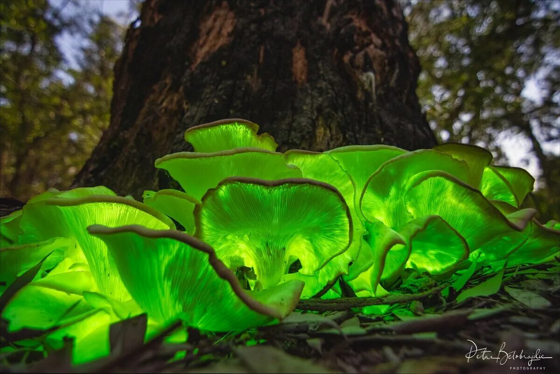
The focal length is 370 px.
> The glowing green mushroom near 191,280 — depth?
255 millimeters
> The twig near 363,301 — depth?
324 millimeters
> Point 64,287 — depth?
293 millimeters
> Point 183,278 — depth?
255 millimeters
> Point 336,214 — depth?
316 millimeters
